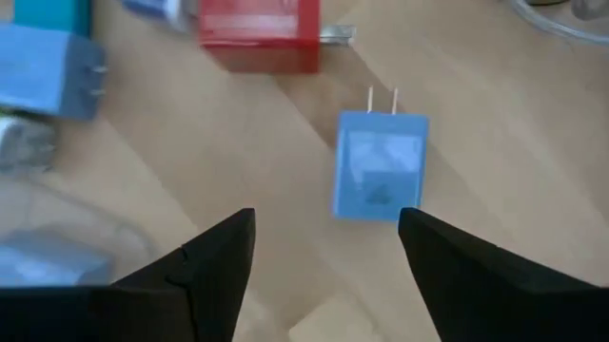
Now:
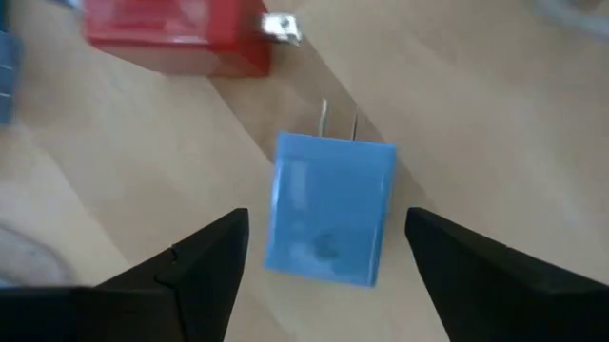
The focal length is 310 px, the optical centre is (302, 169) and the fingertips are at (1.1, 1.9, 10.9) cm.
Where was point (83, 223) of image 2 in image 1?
[159, 199]
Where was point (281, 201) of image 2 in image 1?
[345, 163]
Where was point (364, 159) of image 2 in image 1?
[407, 125]
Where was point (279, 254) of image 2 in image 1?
[346, 202]
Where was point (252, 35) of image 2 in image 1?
[318, 40]
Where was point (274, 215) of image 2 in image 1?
[339, 174]
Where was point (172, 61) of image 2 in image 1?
[258, 58]
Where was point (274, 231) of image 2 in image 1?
[341, 185]
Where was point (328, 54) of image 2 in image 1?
[367, 55]
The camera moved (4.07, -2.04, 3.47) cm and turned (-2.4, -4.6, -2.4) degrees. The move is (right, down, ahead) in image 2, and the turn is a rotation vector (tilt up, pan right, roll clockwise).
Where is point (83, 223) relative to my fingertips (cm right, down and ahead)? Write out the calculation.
In image 1: (159, 199)
Lens distortion: small
Corrected for the turn = (159, 199) rotated by (2.4, 4.6, 2.4) degrees = (188, 180)
Disparity in x = 188 − 83 = 105 px
Pixels from centre = 188 − 302 = -114 px
Depth = (focal length × move right − pixels from centre × move ahead) ÷ disparity = (310 × 4.07 − (-114) × 3.47) ÷ 105 = (1261.7 − (-395.58)) ÷ 105 = 1657.28 ÷ 105 = 15.8 cm
Right of the camera = (x − centre x) × depth ÷ focal length = (83 − 302) × 15.8 ÷ 310 = -11.2 cm
Down from the camera = (y − centre y) × depth ÷ focal length = (223 − 169) × 15.8 ÷ 310 = 2.8 cm
From the fingertips = (right, down, depth) − fingertips = (-11.2, 2.8, 15.8) − (1.1, 1.9, 10.9) = (-12.3, 0.9, 4.9) cm
If I closed now, would that point be between the fingertips? no
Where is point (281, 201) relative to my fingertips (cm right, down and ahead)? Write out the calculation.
In image 1: (345, 163)
Lens distortion: small
Corrected for the turn = (345, 163) rotated by (2.4, 4.6, 2.4) degrees = (371, 152)
Disparity in x = 371 − 281 = 90 px
Pixels from centre = 371 − 302 = 69 px
Depth = (focal length × move right − pixels from centre × move ahead) ÷ disparity = (310 × 4.07 − 69 × 3.47) ÷ 90 = (1261.7 − 239.43) ÷ 90 = 1022.27 ÷ 90 = 11.4 cm
Right of the camera = (x − centre x) × depth ÷ focal length = (281 − 302) × 11.4 ÷ 310 = -0.8 cm
Down from the camera = (y − centre y) × depth ÷ focal length = (201 − 169) × 11.4 ÷ 310 = 1.2 cm
From the fingertips = (right, down, depth) − fingertips = (-0.8, 1.2, 11.4) − (1.1, 1.9, 10.9) = (-1.9, -0.7, 0.5) cm
If I closed now, would that point be between the fingertips? maybe
